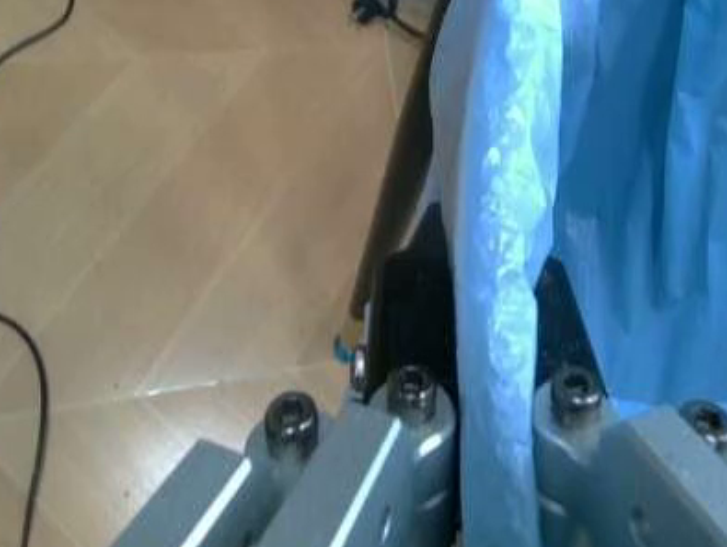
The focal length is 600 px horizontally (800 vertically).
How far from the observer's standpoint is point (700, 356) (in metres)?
0.212

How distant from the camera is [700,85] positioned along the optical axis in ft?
0.576

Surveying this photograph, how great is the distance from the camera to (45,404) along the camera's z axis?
2.581ft

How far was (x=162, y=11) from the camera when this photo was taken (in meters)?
0.964

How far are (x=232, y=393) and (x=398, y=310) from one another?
2.447 feet

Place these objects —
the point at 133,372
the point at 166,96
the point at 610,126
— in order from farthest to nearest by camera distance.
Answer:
the point at 166,96
the point at 133,372
the point at 610,126

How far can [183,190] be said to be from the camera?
88.7cm

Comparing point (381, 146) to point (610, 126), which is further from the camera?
point (381, 146)

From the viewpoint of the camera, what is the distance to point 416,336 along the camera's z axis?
0.101m

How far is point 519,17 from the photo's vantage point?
0.102 meters

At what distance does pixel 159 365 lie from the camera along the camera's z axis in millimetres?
817

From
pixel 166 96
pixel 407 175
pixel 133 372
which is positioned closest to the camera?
pixel 407 175

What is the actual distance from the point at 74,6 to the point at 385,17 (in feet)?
1.619

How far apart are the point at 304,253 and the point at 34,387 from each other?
0.368 m

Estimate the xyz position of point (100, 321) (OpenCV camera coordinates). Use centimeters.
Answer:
(-34.8, 4.6, 82.3)

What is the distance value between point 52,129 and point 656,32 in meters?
0.900

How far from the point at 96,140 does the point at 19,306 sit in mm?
203

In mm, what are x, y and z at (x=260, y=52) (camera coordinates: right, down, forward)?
(-164, -269, 967)

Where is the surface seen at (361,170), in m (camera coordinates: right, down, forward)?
(0.000, -0.122, 0.932)

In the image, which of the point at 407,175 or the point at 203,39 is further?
the point at 203,39

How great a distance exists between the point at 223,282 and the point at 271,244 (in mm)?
79

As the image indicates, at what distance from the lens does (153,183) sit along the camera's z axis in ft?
2.905

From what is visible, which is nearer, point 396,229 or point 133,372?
point 396,229
